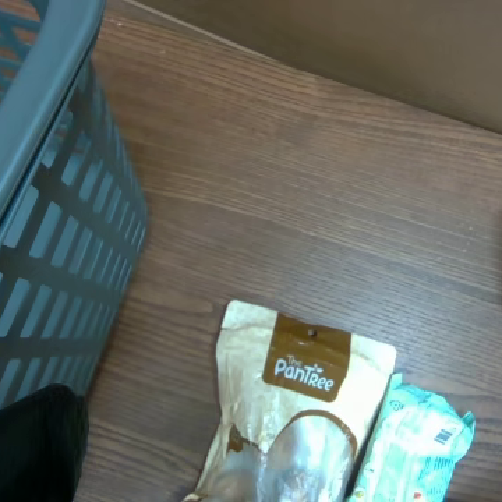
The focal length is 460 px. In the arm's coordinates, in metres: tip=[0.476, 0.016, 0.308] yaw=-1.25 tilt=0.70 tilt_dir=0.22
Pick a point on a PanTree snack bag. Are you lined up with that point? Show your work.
PanTree snack bag: pixel (304, 371)
Where the gripper would land if lowered vertically: (266, 377)
Offset right in the picture ≈ 0.031 m
Offset up in the picture ≈ 0.004 m
Picture right, in the arm's axes = (cos(yaw), sin(yaw)) = (cos(-1.25), sin(-1.25)) = (0.315, -0.949)
Picture up, in the arm's axes = (-sin(yaw), cos(yaw)) = (0.949, 0.315)
Move = offset right × picture right + offset up × picture up = 0.031 × (0.315, -0.949) + 0.004 × (0.949, 0.315) = (0.014, -0.028) m
Target = tip + move = (0.476, 0.016) + (0.014, -0.028) = (0.490, -0.012) m
Distance to move = √(0.014² + (-0.028)²) = 0.031 m
Lined up (within 0.02 m)? 0.031 ≥ 0.02, so no
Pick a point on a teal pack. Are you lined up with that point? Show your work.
Teal pack: pixel (423, 437)
Where the gripper would land if lowered vertically: (266, 377)
Offset right in the picture ≈ 0.131 m
Offset up in the picture ≈ -0.048 m
Picture right, in the arm's axes = (cos(yaw), sin(yaw)) = (cos(-1.25), sin(-1.25)) = (0.315, -0.949)
Picture up, in the arm's axes = (-sin(yaw), cos(yaw)) = (0.949, 0.315)
Move = offset right × picture right + offset up × picture up = 0.131 × (0.315, -0.949) + (-0.048) × (0.949, 0.315) = (-0.004, -0.139) m
Target = tip + move = (0.476, 0.016) + (-0.004, -0.139) = (0.472, -0.123) m
Distance to move = √((-0.004)² + (-0.139)²) = 0.139 m
Lined up (within 0.02 m)? 0.139 ≥ 0.02, so no
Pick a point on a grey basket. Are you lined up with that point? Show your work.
Grey basket: pixel (0, 211)
Where the gripper would land if lowered vertically: (266, 377)
Offset right in the picture ≈ -0.094 m
Offset up in the picture ≈ 0.057 m
Picture right, in the arm's axes = (cos(yaw), sin(yaw)) = (cos(-1.25), sin(-1.25)) = (0.315, -0.949)
Picture up, in the arm's axes = (-sin(yaw), cos(yaw)) = (0.949, 0.315)
Move = offset right × picture right + offset up × picture up = -0.094 × (0.315, -0.949) + 0.057 × (0.949, 0.315) = (0.024, 0.107) m
Target = tip + move = (0.476, 0.016) + (0.024, 0.107) = (0.500, 0.123) m
Distance to move = √(0.024² + 0.107²) = 0.110 m
Lined up (within 0.02 m)? 0.110 ≥ 0.02, so no
